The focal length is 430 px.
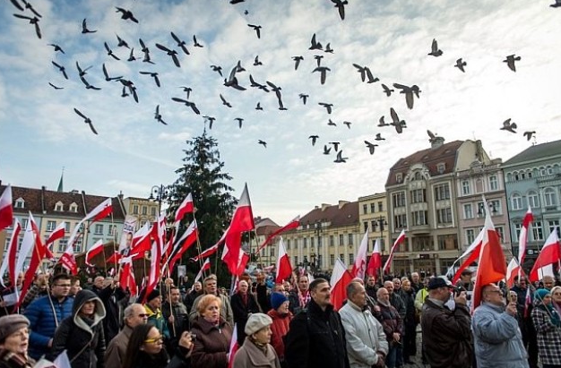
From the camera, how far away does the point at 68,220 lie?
191 feet

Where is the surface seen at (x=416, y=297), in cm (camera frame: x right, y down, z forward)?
(336, 282, 1062)

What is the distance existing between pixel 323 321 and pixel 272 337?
1.23 metres

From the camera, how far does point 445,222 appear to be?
4789cm

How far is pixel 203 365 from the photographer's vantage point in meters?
4.32

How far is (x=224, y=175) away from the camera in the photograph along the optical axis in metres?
31.7

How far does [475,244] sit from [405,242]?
1771 inches

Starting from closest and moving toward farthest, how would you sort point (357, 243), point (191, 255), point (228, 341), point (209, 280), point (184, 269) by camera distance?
point (228, 341), point (209, 280), point (184, 269), point (191, 255), point (357, 243)

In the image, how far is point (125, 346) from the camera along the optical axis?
13.5 feet

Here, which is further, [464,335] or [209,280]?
[209,280]

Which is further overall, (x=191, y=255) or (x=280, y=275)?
(x=191, y=255)

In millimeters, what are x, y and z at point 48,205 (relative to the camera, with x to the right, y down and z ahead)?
(-31342, 2917, 58287)

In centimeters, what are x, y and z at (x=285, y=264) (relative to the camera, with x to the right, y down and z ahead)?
(11, 171, 911)

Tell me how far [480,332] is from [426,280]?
13493mm

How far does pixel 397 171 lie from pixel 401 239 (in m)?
42.0

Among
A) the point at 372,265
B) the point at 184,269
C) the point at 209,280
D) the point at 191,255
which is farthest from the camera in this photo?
the point at 191,255

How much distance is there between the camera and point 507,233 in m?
42.4

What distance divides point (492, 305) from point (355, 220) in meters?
61.3

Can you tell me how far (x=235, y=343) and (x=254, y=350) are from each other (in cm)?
53

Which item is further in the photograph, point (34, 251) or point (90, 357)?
point (34, 251)

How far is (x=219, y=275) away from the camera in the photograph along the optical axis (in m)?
26.8

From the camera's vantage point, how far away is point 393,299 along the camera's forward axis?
367 inches

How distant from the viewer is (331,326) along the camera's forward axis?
454cm
